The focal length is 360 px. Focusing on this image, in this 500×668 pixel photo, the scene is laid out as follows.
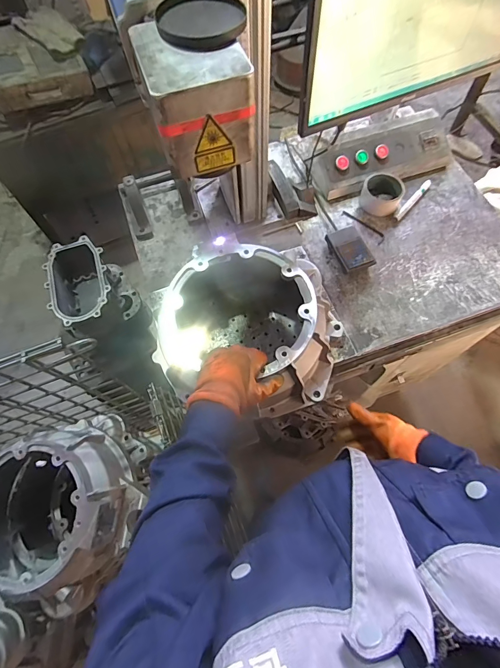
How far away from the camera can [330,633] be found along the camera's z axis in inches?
7.73

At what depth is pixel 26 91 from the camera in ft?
3.919

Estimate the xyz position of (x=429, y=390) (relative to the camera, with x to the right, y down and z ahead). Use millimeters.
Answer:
(766, 243, 1546)

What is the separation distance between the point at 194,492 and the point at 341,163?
768mm

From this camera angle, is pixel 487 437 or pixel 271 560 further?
pixel 487 437

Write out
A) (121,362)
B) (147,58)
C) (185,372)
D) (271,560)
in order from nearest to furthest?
1. (271,560)
2. (147,58)
3. (185,372)
4. (121,362)

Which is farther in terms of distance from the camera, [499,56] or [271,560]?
[499,56]

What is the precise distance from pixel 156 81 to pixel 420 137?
776 millimetres

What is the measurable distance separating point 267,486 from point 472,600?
126.9 cm

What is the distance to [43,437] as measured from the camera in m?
0.735

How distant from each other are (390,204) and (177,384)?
0.638 m

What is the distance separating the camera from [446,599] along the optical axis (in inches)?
7.89

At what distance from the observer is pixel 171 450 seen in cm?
40.8

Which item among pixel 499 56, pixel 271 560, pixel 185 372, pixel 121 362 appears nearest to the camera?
pixel 271 560

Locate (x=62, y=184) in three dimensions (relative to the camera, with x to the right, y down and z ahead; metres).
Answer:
(-0.775, -0.617, 1.492)

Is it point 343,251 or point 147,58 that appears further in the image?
point 343,251

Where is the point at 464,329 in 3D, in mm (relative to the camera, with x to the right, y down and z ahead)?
(449, -10, 756)

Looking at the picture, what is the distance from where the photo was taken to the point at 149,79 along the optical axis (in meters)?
0.331

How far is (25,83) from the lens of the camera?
1180 millimetres

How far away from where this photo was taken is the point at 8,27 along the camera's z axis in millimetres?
1209

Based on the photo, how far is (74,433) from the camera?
0.757 m

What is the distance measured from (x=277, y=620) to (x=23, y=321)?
188.6 centimetres

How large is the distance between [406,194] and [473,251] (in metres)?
0.199
